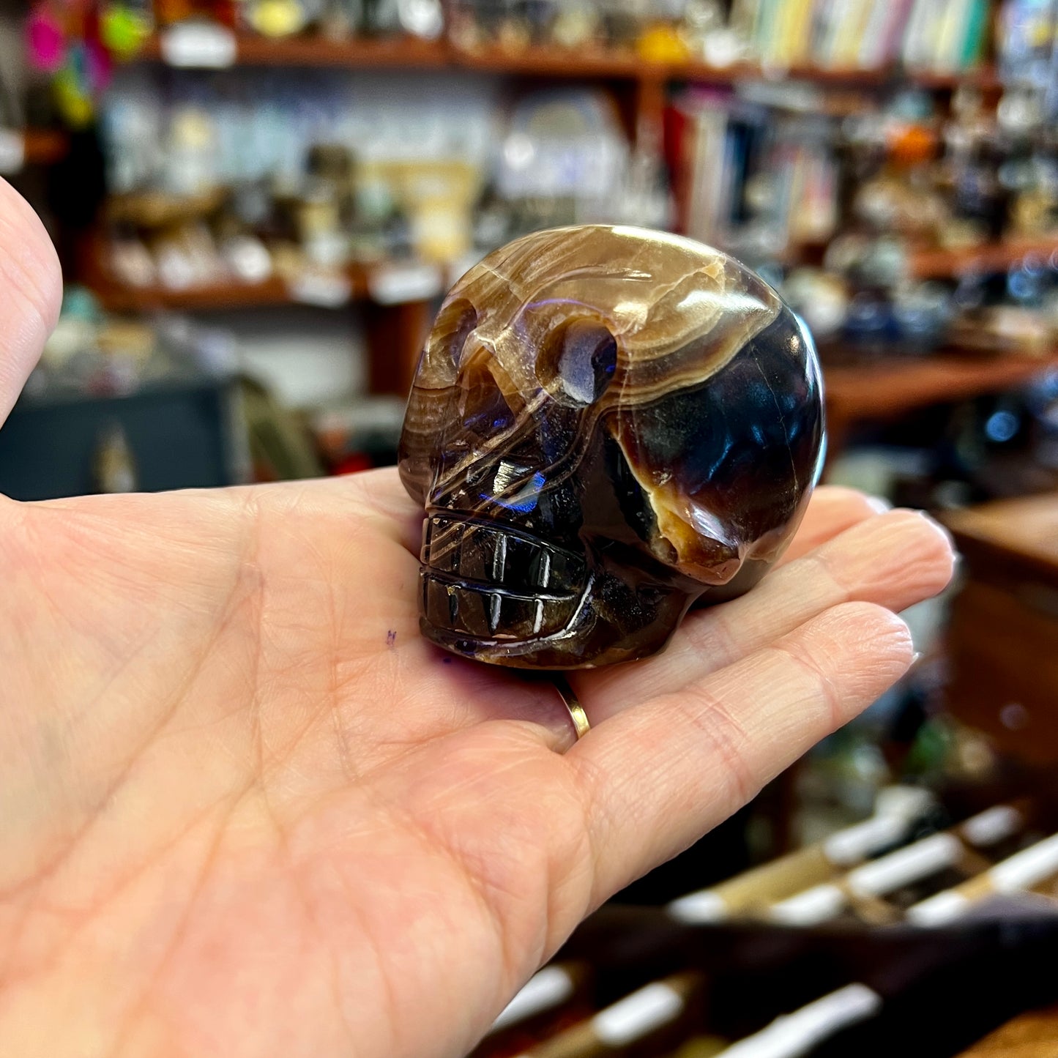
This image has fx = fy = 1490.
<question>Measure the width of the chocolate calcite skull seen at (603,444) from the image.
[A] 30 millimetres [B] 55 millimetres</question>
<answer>B</answer>
